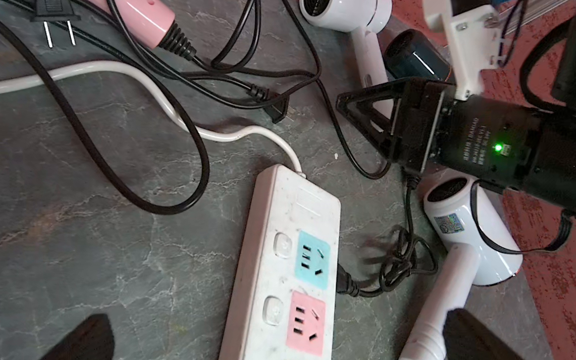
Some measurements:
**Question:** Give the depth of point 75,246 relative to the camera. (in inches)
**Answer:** 7.8 inches

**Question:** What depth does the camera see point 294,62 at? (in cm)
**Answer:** 37.7 centimetres

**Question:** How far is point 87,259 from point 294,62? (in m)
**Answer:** 0.274 metres

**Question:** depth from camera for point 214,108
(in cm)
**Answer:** 28.8 centimetres

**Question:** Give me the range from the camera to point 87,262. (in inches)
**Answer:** 7.9 inches

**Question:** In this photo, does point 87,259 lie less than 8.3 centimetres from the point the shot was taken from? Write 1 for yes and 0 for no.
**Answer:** 0

